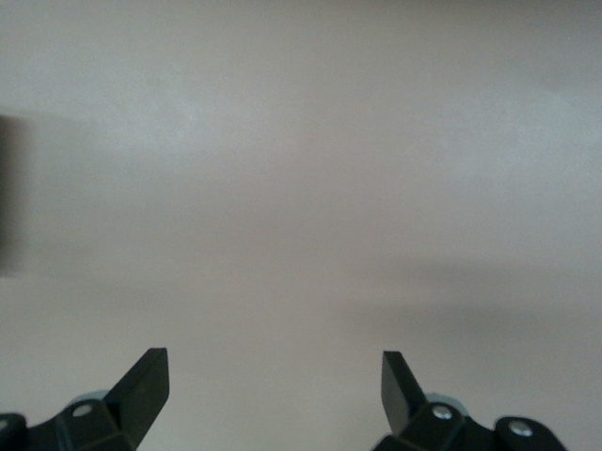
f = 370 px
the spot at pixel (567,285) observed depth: 55.3 cm
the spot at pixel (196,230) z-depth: 56.0 cm
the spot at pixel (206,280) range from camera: 57.1 cm
